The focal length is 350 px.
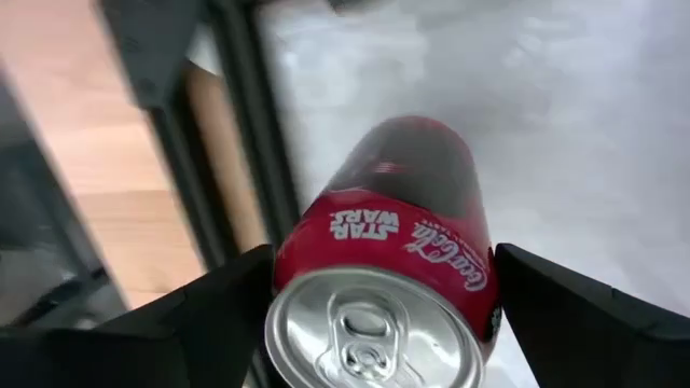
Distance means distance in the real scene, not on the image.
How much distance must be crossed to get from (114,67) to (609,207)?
296 millimetres

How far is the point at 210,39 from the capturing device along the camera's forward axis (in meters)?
0.182

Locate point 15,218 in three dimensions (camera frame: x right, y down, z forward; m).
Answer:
(-1.270, 0.080, 1.320)

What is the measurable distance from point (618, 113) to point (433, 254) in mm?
142

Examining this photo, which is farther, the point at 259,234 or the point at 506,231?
the point at 259,234

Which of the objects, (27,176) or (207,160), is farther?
(27,176)

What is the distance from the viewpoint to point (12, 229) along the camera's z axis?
53.34 inches

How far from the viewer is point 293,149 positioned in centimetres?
20.9

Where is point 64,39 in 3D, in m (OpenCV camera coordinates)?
(-0.180, -0.100, 0.218)

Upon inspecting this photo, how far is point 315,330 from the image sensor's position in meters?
0.086

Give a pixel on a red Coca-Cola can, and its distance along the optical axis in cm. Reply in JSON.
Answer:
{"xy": [394, 243], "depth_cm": 7.7}

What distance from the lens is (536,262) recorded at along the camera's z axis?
8.9cm

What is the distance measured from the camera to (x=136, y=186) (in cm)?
25.5

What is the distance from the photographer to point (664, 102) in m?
0.152

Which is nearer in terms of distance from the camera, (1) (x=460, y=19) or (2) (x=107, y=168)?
(1) (x=460, y=19)

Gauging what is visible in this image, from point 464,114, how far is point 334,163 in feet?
0.249

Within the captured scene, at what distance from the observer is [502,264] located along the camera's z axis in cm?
9.8

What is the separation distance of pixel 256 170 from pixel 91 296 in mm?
1605
